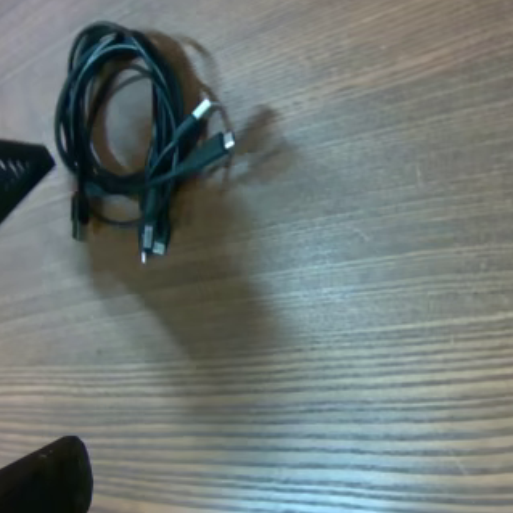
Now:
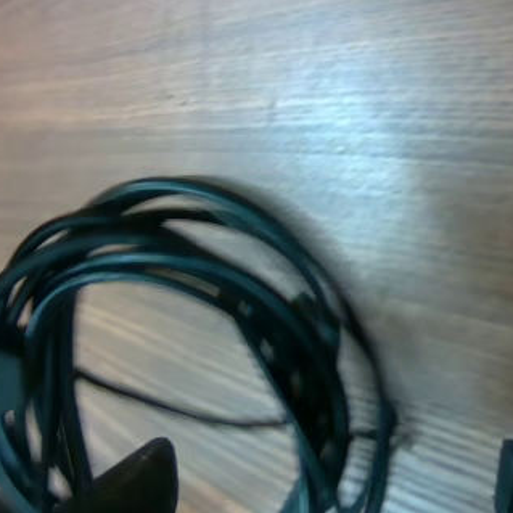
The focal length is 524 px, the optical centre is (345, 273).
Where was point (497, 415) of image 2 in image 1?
[307, 335]
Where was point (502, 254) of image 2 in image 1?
[277, 219]
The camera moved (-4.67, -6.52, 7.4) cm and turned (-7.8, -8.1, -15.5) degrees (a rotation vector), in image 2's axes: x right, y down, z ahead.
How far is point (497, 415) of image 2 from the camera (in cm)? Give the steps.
In image 1: (307, 335)
Lens distortion: small
Without the rotation = (307, 335) rotated by (7.8, 8.1, 15.5) degrees = (375, 262)
Shift in y = 262 - 415 = -153 px
Pixels from centre = 262 - 273 = -11 px
Depth = (focal length · move down - pixels from centre · move ahead) / shift = (524 · (-6.52) - (-11) · 7.4) / (-153) = (-3416.48 - (-81.4)) / (-153) = -3335.08 / (-153) = 21.8 cm
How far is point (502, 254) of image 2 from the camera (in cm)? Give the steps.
In image 1: (277, 219)
Lens distortion: small
Without the rotation = (277, 219) rotated by (7.8, 8.1, 15.5) degrees = (377, 140)
Shift in x = 377 - 502 = -125 px
Pixels from centre = 377 - 345 = 32 px
Depth = (focal length · move right - pixels from centre · move ahead) / shift = (524 · (-4.67) - 32 · 7.4) / (-125) = (-2447.08 - 236.8) / (-125) = -2683.88 / (-125) = 21.5 cm
